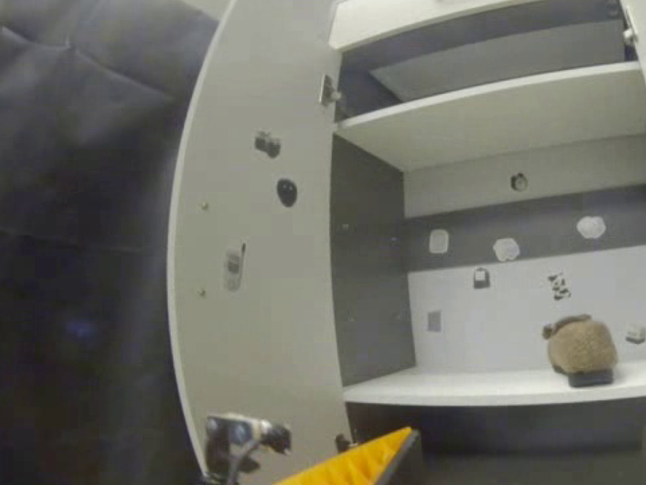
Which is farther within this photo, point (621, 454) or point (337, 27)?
point (337, 27)

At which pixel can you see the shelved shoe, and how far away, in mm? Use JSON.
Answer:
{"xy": [582, 347], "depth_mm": 398}

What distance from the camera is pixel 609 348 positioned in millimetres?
386

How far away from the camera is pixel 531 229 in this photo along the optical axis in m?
0.721

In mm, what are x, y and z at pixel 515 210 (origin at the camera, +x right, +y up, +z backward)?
(356, 71, -745)

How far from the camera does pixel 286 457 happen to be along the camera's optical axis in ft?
1.539

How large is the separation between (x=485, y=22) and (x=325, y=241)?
18.33 inches

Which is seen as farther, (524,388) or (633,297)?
(633,297)

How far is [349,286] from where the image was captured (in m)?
0.694

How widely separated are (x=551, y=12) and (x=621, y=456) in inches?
32.79

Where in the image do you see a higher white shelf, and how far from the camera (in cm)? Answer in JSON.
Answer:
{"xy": [502, 114], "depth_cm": 61.7}

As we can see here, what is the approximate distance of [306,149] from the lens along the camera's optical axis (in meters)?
0.612

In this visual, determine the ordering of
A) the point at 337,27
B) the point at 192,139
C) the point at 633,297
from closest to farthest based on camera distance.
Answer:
1. the point at 192,139
2. the point at 633,297
3. the point at 337,27

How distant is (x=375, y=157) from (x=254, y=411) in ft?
1.830

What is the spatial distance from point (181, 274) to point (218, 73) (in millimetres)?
251

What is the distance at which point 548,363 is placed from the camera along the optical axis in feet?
2.166

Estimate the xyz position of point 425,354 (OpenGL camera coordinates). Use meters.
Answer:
(0.192, -0.251, -0.816)

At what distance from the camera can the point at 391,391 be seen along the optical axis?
56.8 centimetres

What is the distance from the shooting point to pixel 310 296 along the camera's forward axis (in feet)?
1.906
